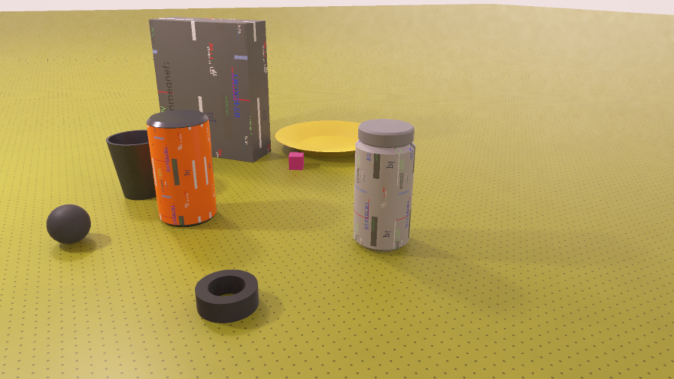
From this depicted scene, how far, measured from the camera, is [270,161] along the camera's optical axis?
0.789 m

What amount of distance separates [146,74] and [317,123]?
0.801m

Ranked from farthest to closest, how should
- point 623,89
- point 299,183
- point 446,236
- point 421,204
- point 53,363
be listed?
point 623,89, point 299,183, point 421,204, point 446,236, point 53,363

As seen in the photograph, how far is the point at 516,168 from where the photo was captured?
767 millimetres

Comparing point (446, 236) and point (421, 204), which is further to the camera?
point (421, 204)

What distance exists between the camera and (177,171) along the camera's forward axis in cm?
54.8

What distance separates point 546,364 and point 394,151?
22.2 centimetres

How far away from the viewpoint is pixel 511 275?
1.605ft

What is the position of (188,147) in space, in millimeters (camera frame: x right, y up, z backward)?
(-159, 45, -542)

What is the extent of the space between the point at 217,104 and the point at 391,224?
0.383 m

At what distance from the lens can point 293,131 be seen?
2.925 feet

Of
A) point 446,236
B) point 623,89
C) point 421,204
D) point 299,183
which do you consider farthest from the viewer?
point 623,89

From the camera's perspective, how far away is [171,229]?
1.876 ft

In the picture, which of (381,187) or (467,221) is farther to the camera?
(467,221)

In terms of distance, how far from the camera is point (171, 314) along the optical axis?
0.428 meters

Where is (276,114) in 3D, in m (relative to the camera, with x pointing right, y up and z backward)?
(-0.126, 0.156, -1.059)

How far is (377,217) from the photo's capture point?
50.8 cm

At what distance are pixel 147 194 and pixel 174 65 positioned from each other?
230 mm

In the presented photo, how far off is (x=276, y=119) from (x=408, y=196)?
0.563 meters

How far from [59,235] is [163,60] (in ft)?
1.157

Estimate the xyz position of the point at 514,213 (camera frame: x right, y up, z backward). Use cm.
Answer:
(21.6, -2.9, -62.0)

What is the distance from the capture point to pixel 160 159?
545 mm

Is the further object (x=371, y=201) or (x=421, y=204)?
(x=421, y=204)
